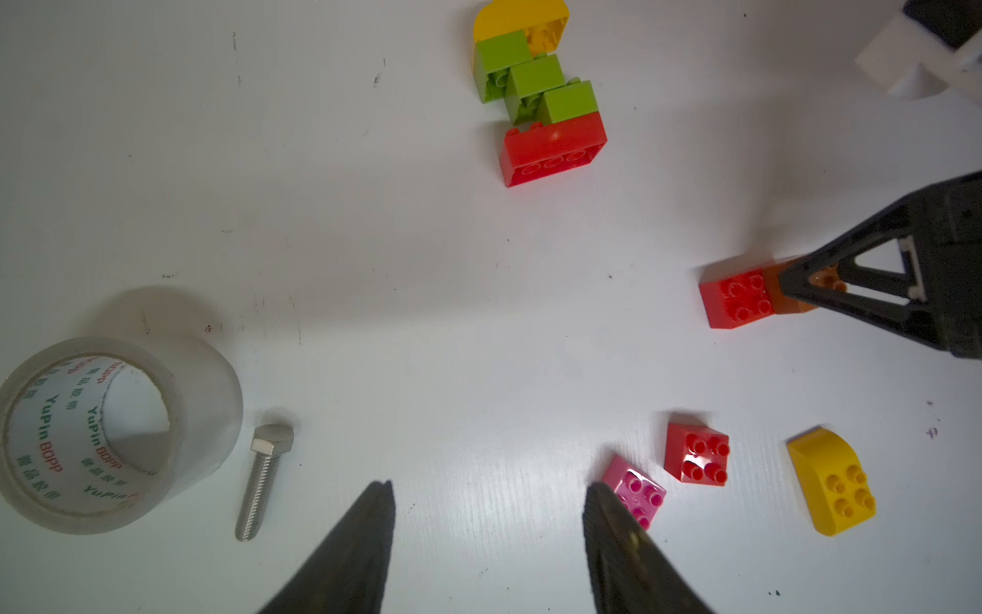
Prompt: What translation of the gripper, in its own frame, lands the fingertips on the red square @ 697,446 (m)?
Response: right by 0.137 m / down by 0.091 m / forward by 0.100 m

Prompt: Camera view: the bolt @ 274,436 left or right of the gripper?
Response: left

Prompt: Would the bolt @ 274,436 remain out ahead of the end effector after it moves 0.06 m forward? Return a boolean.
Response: true

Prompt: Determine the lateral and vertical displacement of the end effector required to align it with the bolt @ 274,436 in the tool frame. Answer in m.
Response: left by 0.134 m / down by 0.075 m

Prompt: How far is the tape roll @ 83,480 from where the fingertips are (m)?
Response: 0.256 m

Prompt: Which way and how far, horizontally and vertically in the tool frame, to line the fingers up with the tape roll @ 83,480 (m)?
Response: left by 0.232 m / down by 0.083 m

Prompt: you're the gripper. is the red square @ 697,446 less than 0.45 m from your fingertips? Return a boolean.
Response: true

